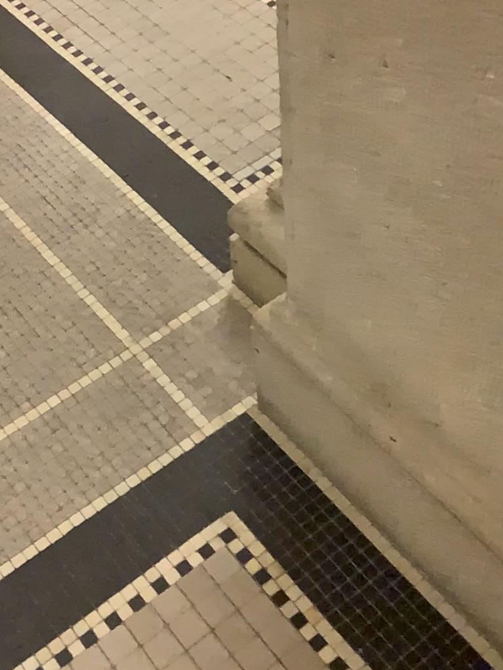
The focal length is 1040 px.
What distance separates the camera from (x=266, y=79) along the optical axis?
82.1 inches

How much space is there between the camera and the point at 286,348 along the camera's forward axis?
143cm

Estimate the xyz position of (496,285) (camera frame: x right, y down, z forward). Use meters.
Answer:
(0.23, -0.05, 1.00)

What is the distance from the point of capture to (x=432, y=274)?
1.08m

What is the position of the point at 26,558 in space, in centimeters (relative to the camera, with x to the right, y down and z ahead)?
(-32, 32, 148)

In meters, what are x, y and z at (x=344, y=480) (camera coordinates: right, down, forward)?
(0.13, 0.20, 1.47)

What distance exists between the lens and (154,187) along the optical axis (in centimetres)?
193

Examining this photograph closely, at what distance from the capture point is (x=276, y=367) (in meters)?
1.50

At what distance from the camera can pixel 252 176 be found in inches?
75.4

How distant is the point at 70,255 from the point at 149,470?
474mm

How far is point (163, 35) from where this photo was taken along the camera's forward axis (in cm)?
222

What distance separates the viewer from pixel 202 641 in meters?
1.40

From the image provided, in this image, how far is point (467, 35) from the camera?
2.75 ft

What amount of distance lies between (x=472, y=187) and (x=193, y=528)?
2.45ft
